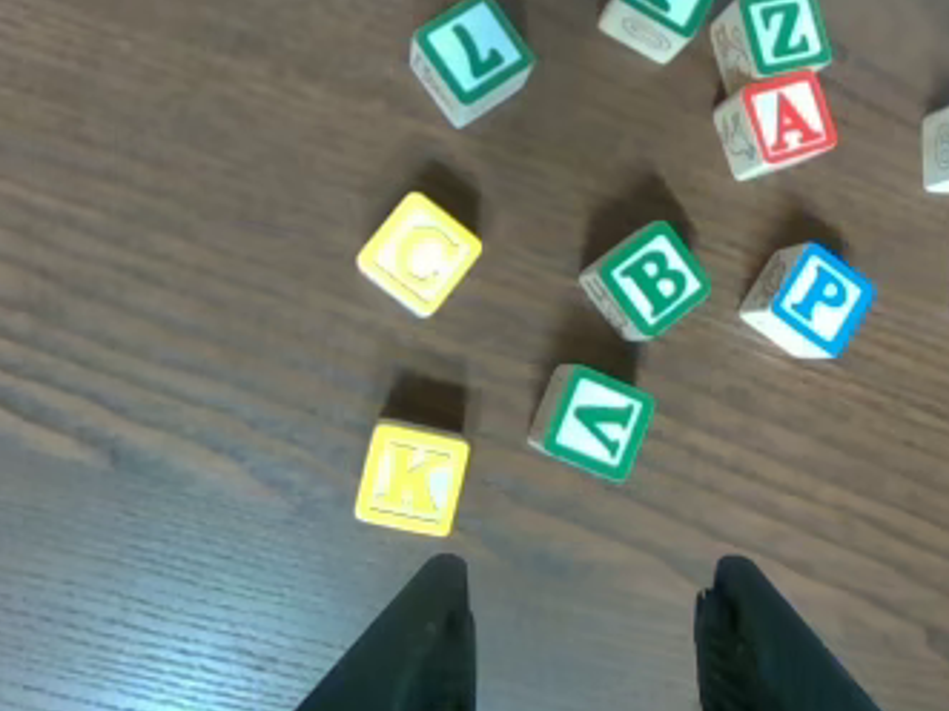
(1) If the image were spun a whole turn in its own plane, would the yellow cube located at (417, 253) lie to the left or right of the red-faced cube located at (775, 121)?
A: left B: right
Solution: A
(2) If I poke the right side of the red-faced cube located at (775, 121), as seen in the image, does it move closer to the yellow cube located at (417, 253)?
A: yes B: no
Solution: A
